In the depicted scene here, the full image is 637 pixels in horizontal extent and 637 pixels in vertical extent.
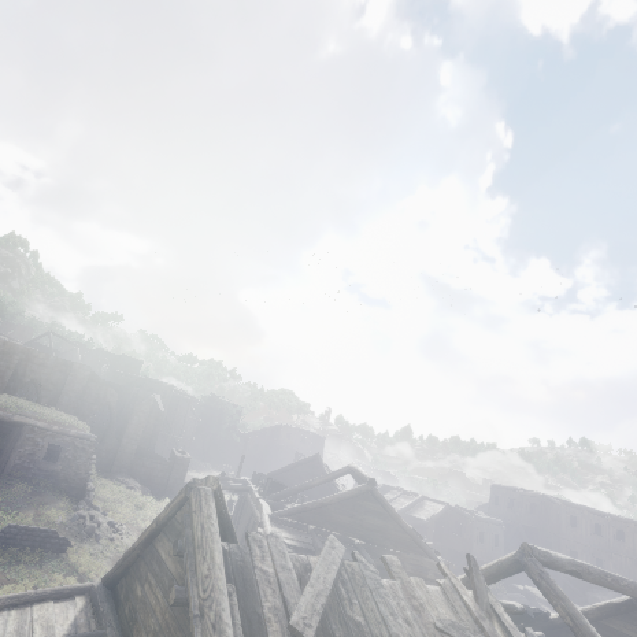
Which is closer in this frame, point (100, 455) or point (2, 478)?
point (2, 478)

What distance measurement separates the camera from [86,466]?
75.6 feet

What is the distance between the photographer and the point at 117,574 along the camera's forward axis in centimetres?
1021

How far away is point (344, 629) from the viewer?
7.58 metres

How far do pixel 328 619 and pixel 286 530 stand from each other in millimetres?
13736

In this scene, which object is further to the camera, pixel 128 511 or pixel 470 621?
pixel 128 511

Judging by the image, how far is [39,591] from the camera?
10024 mm

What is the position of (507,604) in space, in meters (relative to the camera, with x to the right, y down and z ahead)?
(3.95, 6.08, 10.58)

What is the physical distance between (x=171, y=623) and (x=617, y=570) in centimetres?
4841

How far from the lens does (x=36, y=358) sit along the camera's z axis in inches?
1129

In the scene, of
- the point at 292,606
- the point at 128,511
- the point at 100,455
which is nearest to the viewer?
the point at 292,606

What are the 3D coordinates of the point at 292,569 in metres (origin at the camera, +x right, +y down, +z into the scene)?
(-0.52, 4.25, 7.99)

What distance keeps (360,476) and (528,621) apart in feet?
29.3

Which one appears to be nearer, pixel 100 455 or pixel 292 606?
pixel 292 606

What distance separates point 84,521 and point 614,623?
19921 millimetres

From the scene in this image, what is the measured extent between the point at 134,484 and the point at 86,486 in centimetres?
989

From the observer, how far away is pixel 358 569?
8.93 m

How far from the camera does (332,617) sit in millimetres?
7649

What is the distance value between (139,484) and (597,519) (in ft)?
132

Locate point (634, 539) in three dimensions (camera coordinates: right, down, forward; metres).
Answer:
(27.69, 19.25, 44.33)

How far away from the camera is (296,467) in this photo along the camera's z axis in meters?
35.6

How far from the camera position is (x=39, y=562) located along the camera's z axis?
1647cm

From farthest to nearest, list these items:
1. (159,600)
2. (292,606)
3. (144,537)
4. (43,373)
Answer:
(43,373) → (144,537) → (159,600) → (292,606)
